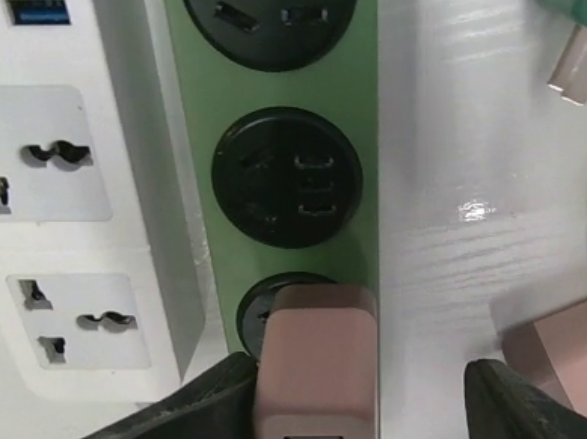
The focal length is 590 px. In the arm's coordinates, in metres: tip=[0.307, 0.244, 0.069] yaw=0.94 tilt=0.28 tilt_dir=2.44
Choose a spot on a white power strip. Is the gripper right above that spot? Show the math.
White power strip: pixel (26, 77)
Going straight down, the gripper lands at: (363, 362)
Error right in the image ≈ -0.074 m
Error up in the image ≈ 0.065 m
Image right, in the arm's axes = (cos(yaw), sin(yaw)) = (cos(0.94), sin(0.94)) = (0.590, 0.808)
Image up, in the arm's axes = (-sin(yaw), cos(yaw)) = (-0.808, 0.590)
Move = error right · image right + error up · image up = -0.074 · (0.590, 0.808) + 0.065 · (-0.808, 0.590) = (-0.096, -0.021) m
New position = tip + move = (0.307, 0.244) + (-0.096, -0.021) = (0.211, 0.223) m
Distance to move = √((-0.096)² + (-0.021)²) = 0.098 m
Lined up (within 0.02 m)? 0.098 ≥ 0.02, so no
